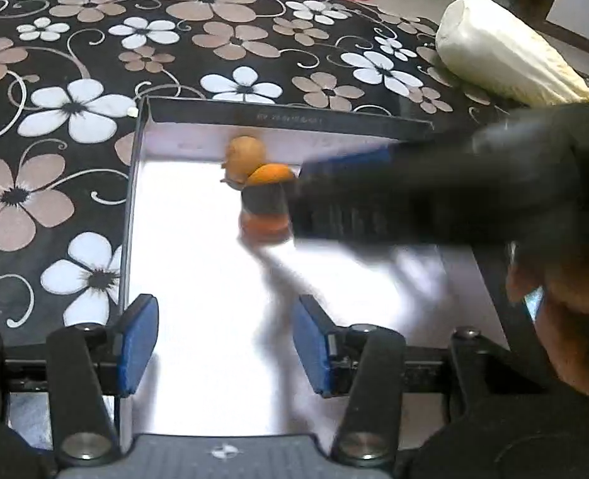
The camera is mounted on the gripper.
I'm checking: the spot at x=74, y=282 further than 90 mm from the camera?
yes
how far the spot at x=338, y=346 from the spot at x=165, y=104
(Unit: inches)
I'd say 6.7 in.
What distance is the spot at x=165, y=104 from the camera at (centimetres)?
The depth is 22.9 cm.
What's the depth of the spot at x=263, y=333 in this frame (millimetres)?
Approximately 207 mm.
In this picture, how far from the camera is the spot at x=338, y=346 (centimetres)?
Approximately 11.1 cm.
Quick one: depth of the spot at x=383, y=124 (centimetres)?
About 26.7 cm from the camera.
